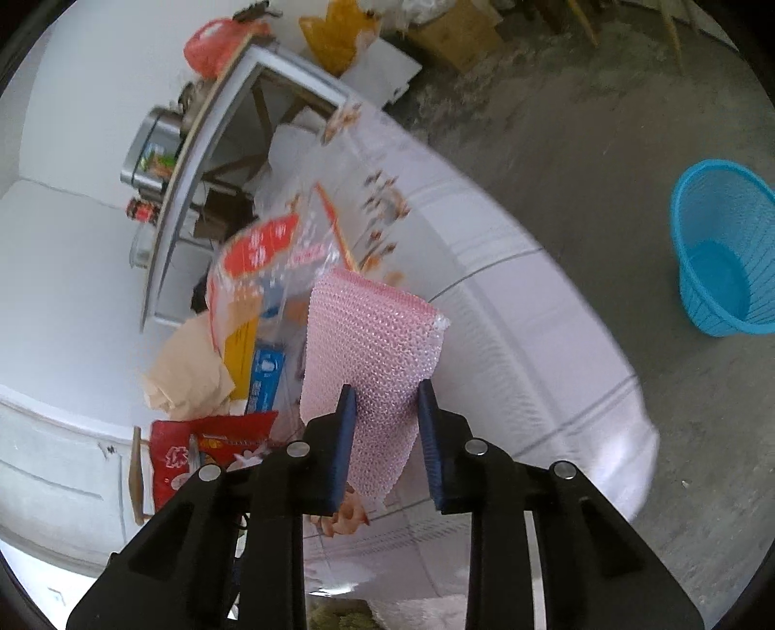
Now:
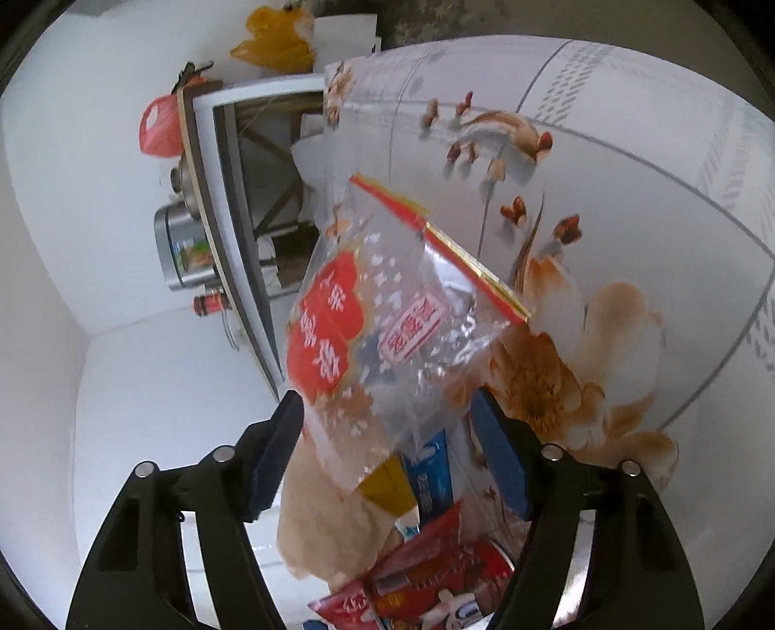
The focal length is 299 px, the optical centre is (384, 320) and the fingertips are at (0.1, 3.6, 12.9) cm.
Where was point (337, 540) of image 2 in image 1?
[194, 383]
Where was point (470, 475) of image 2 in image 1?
[290, 389]
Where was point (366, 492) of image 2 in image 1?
[225, 360]
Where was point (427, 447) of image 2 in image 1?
[269, 361]
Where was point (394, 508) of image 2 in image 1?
[236, 383]
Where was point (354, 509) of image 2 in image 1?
[213, 368]
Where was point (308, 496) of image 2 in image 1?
[188, 345]
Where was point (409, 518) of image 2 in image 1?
[238, 406]
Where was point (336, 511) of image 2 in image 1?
[201, 365]
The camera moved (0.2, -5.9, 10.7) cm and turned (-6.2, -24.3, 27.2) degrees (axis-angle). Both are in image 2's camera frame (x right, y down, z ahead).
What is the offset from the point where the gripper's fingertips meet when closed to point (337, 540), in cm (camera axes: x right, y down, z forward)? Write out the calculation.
Match in image 1: (194, 383)
Lens distortion: too large to triangulate
Depth: about 14.0 cm
Right of the camera: about -2.8 cm
Down from the camera: about 13.1 cm
Offset = (right, down, depth) - fingertips = (-2.8, 13.1, 14.0) - (0.1, 3.6, 12.9) = (-2.9, 9.5, 1.1) cm
Between the fingers? no
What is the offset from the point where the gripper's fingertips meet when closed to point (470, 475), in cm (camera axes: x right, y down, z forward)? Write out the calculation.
Match in image 1: (290, 389)
Lens distortion: too large to triangulate
Depth: about 16.3 cm
Right of the camera: about 5.4 cm
Down from the camera: about 9.7 cm
Offset = (right, down, depth) - fingertips = (5.4, 9.7, 16.3) - (0.1, 3.6, 12.9) = (5.3, 6.1, 3.4) cm
Between the fingers? no
